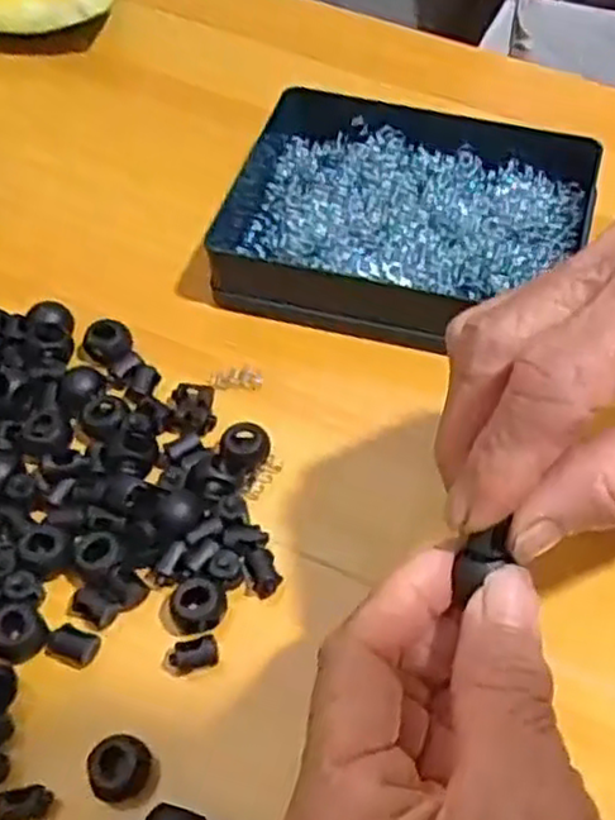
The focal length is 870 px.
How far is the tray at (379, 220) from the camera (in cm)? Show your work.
Edges: (229, 190), (579, 250)
Physical size: about 15.2 cm
Apparent size = sqrt((579 - 229)^2 + (250 - 190)^2) = 355 px
Depth = focal length * physical size / apparent size = 870 * 15.2 / 355 = 37.3 cm
